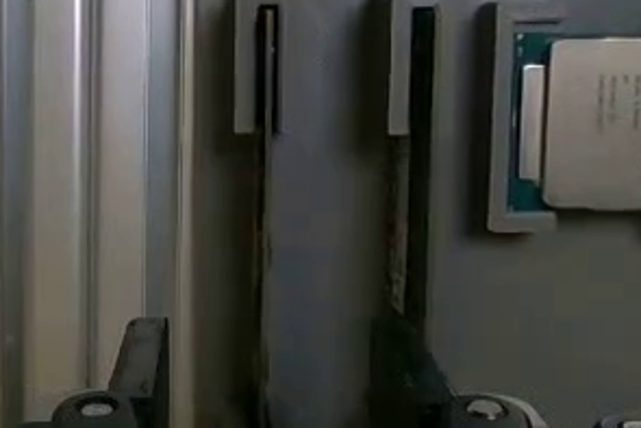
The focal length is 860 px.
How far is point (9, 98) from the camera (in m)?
0.232
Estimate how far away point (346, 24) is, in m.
0.221
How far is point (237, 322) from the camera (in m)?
0.231
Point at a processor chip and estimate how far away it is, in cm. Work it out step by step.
Pixel: (624, 142)
Edge pixels: (622, 38), (622, 209)
Span in pixels = 209 - 38 = 171 px
Physical span ≈ 4.2 cm
Depth = focal length × physical span / span in pixels = 860 × 4.2 / 171 = 21.1 cm
